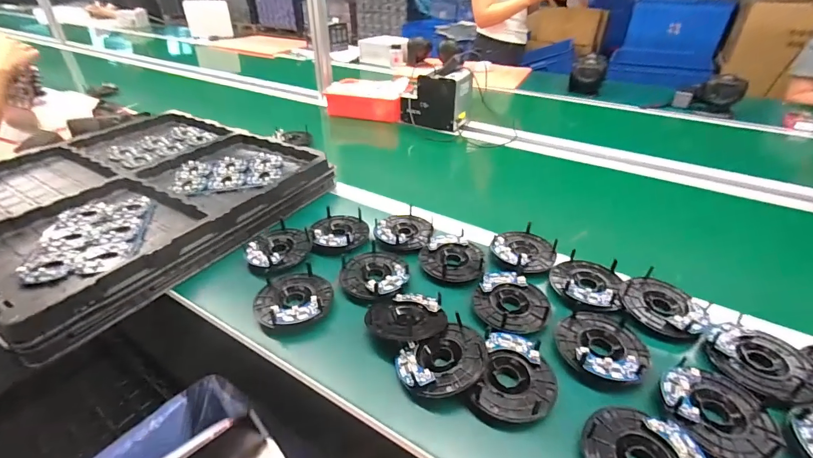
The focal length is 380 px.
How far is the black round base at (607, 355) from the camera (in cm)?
45.5
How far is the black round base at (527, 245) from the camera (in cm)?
60.2
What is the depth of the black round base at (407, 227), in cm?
64.8
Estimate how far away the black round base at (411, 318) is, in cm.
48.4
